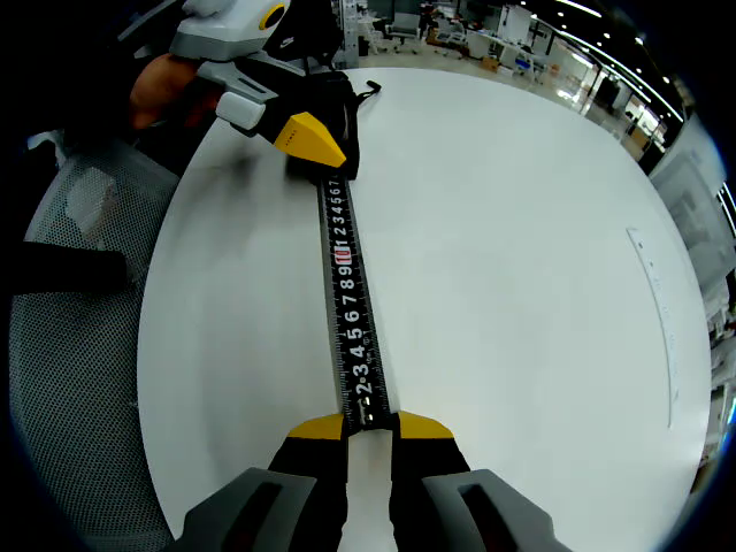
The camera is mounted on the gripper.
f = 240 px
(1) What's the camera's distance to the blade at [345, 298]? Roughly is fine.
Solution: Looks like 0.13 m.
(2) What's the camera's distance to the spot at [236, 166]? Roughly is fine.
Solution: Looks like 0.19 m.
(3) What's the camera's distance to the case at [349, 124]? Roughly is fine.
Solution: Looks like 0.16 m.
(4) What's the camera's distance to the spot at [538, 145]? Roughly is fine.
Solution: Looks like 0.20 m.
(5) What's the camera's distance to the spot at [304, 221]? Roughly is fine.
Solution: Looks like 0.16 m.
